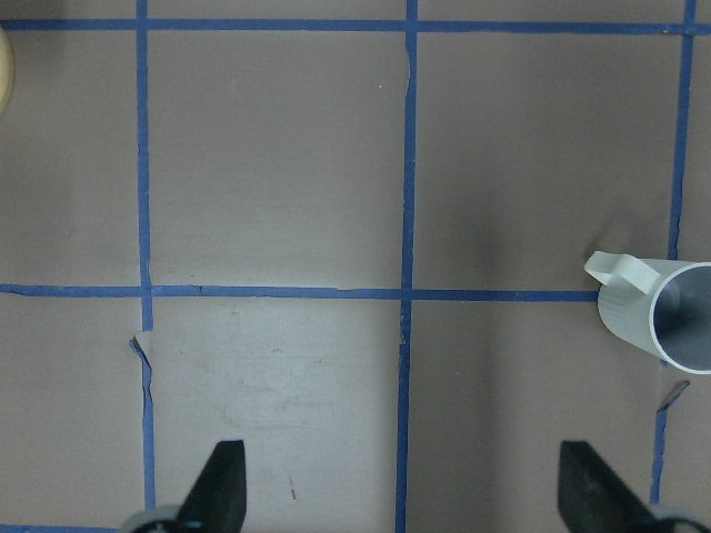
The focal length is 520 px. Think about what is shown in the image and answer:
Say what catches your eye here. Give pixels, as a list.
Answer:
- cup (661,321)

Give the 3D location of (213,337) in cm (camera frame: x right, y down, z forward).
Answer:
(-13.5, 6.4, 48.2)

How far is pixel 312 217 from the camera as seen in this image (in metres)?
0.471

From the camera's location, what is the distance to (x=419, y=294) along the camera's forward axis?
475 millimetres

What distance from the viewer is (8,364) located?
487 mm

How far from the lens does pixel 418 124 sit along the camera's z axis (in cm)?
46.2

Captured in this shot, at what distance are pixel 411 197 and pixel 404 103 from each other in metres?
0.083

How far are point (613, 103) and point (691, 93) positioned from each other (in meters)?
0.069

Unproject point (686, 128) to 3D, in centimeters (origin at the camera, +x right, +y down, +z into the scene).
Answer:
(29.3, -12.6, 45.9)

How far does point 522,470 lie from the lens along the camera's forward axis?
48.9cm

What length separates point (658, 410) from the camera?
1.582 feet

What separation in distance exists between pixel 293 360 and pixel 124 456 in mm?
189

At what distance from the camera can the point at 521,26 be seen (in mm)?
453

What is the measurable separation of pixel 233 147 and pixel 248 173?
0.027 metres

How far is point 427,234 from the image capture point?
0.470m

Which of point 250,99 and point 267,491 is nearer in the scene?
point 250,99

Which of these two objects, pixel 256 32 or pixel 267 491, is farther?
pixel 267 491

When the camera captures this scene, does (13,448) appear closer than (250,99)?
No
